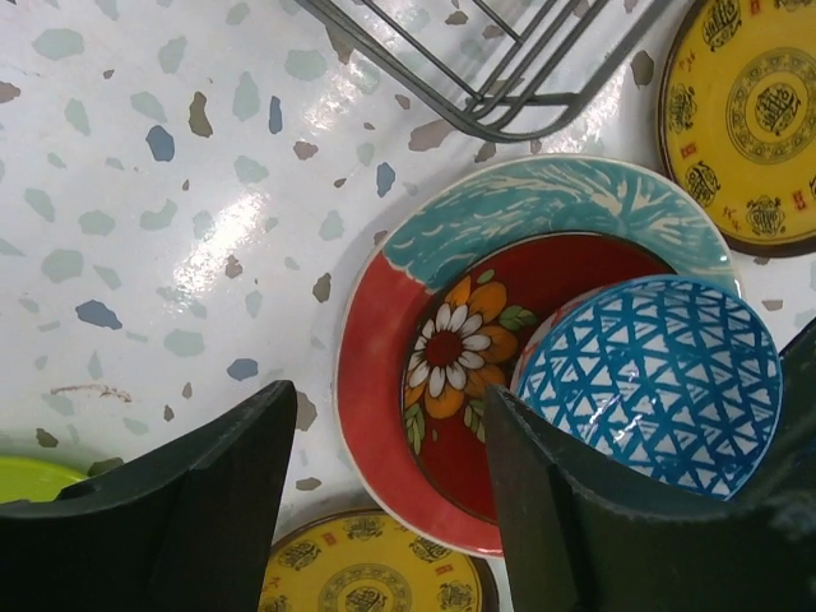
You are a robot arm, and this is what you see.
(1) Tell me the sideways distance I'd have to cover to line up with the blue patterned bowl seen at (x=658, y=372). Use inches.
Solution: Right: 5.1 inches
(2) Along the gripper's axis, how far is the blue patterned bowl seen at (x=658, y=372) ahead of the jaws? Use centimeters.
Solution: 5.9 centimeters
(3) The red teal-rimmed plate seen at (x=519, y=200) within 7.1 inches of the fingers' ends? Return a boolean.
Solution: True
